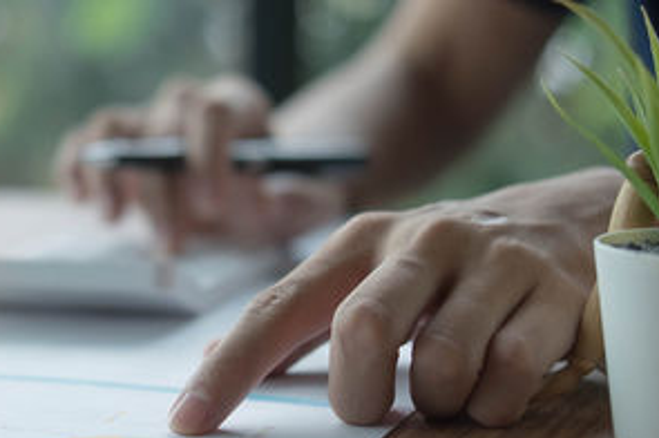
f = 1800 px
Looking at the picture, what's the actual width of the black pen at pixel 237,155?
1.0 centimeters
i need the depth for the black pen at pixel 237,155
83.6 centimeters
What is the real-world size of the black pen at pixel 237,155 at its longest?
13.0 centimeters
